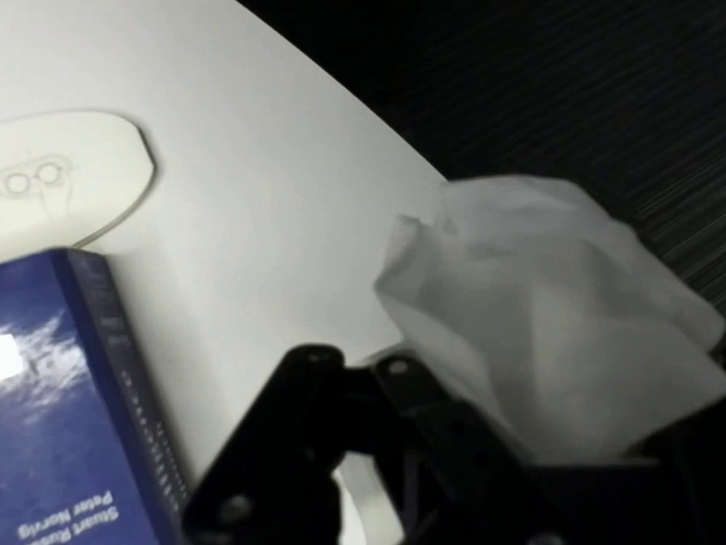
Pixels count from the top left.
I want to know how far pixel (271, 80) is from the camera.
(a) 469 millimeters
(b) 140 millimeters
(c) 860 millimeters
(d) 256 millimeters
(d)

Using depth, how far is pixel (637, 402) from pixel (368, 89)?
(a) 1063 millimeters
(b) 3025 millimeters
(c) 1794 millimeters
(a)

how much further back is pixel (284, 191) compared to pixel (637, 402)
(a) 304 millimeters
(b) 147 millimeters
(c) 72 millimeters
(b)

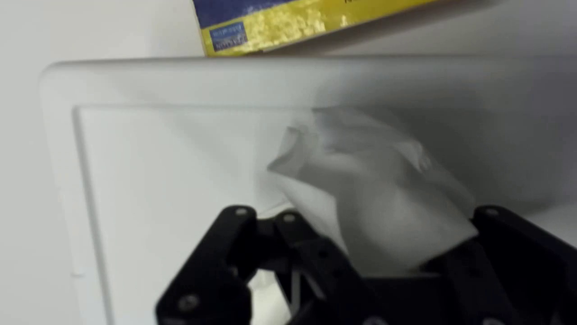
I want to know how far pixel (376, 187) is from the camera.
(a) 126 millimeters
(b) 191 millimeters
(a)

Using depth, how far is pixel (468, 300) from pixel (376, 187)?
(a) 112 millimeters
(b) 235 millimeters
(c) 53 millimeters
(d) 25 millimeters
(c)

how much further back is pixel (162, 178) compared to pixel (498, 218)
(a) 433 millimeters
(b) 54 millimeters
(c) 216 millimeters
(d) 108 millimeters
(b)

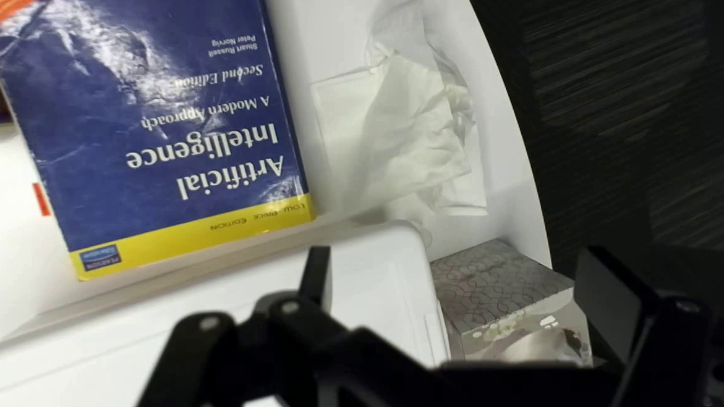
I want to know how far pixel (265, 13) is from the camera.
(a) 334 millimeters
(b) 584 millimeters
(a)

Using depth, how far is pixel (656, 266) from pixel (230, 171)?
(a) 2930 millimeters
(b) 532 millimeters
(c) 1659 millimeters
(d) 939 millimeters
(c)

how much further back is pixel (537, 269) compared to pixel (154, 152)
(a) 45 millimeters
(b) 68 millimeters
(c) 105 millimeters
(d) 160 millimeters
(b)

